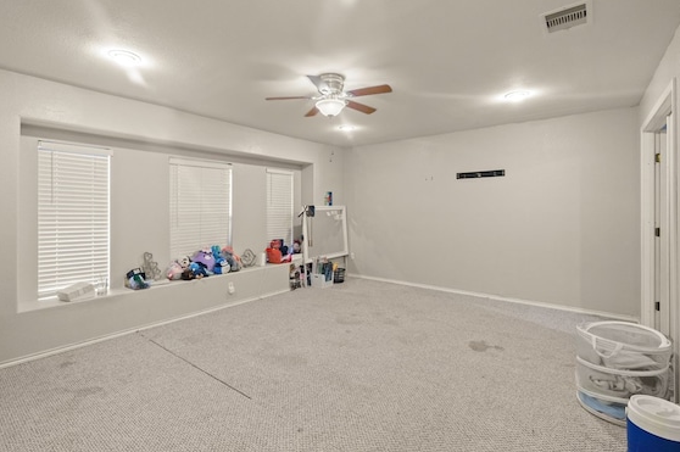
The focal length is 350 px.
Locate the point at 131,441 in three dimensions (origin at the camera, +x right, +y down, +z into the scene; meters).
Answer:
(-1.21, 1.24, 2.02)

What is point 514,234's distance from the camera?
201 inches

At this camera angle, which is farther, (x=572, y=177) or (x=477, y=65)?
(x=572, y=177)

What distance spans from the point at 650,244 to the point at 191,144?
5.23 metres

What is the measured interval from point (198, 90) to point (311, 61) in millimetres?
1394

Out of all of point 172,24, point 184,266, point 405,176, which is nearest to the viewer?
point 172,24

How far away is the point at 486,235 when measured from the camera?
17.6 ft

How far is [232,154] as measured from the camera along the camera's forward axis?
16.9ft

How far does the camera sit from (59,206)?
3.52 meters

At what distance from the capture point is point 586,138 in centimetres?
457

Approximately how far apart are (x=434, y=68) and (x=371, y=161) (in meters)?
3.56

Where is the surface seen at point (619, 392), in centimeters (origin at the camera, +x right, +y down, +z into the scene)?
(179, 107, 235)

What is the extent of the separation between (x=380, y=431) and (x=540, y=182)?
4.13 metres

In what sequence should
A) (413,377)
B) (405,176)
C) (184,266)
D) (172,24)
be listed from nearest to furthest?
(172,24) < (413,377) < (184,266) < (405,176)

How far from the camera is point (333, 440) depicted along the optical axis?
6.78ft

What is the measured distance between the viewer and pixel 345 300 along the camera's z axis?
5.17m

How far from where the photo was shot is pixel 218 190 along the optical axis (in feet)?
16.8

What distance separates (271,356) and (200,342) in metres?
0.83

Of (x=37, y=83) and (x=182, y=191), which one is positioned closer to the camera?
(x=37, y=83)

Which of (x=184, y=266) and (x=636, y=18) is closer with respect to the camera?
(x=636, y=18)

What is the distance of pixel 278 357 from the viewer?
10.5 ft

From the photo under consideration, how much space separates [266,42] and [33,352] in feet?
11.1

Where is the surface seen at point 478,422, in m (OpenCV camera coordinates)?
(0.86, 1.23, 2.27)
